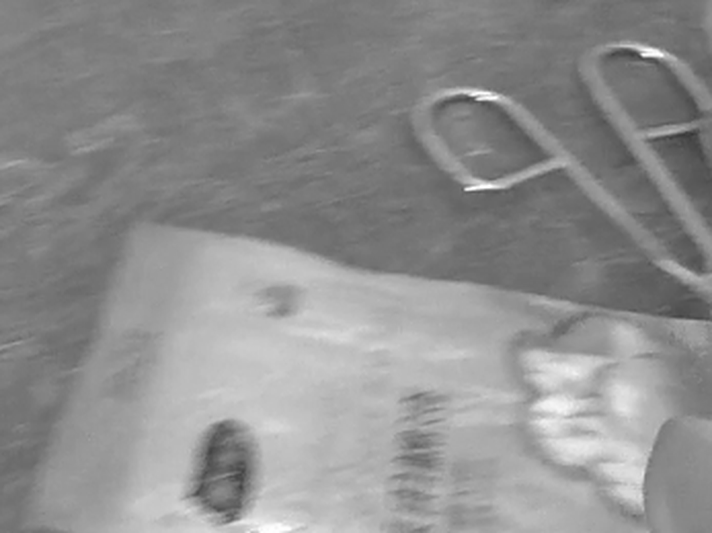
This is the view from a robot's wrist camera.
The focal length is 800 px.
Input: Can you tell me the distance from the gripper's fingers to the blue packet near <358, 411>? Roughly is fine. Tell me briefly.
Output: Straight-line range from the fingertips to the blue packet near <358, 411>: 0.12m.
